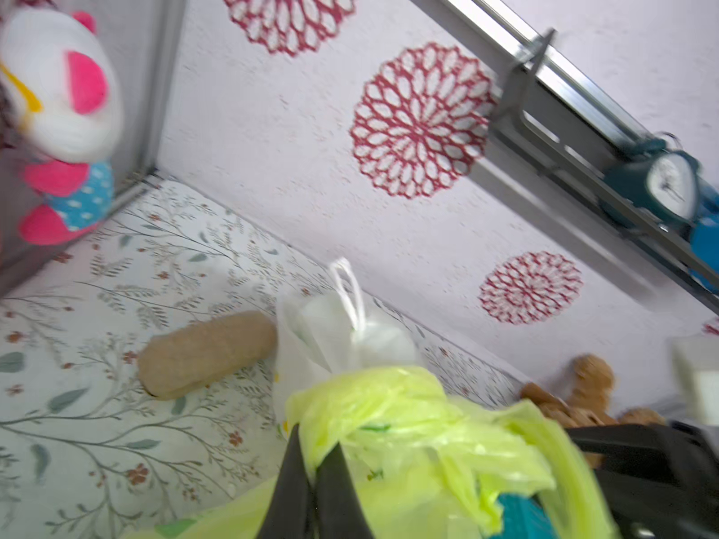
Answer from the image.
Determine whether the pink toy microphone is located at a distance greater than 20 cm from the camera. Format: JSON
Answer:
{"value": null}
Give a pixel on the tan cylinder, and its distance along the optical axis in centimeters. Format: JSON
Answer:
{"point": [209, 355], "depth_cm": 29.9}
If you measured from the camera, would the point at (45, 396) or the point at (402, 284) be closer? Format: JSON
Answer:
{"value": "point at (45, 396)"}
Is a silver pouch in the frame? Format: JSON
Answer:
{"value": false}
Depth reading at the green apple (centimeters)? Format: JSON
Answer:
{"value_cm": null}
